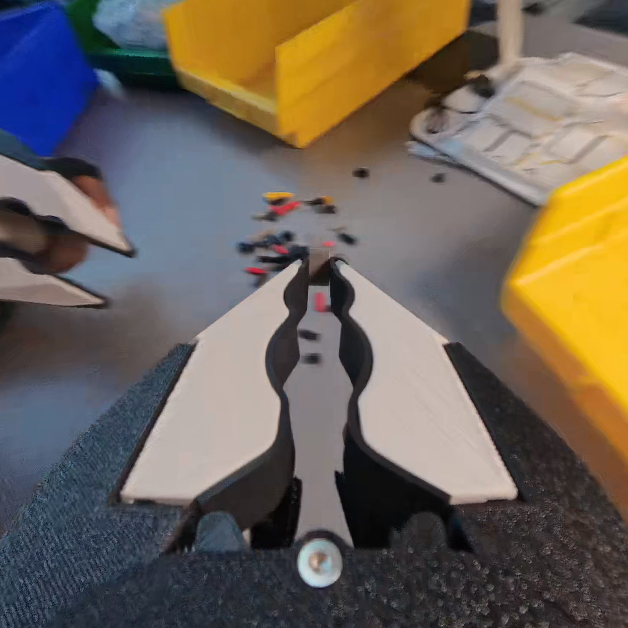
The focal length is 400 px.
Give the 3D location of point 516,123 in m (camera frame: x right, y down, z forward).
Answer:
(0.175, -0.165, 0.334)

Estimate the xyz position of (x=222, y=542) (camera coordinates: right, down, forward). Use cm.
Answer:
(-1.3, 3.2, 5.8)

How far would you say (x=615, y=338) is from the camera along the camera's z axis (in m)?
0.233

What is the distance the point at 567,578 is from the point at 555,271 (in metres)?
0.202

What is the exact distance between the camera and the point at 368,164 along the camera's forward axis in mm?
373

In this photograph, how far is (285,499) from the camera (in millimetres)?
229

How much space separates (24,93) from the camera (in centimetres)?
46.4

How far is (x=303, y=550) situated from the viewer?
2.13 inches

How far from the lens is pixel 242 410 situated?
0.079 m

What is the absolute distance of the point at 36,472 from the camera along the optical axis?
10.74 inches

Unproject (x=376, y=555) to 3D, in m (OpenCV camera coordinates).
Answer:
(0.008, 0.032, 0.053)

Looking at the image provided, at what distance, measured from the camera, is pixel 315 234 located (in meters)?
0.338

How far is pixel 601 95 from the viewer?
0.330 m
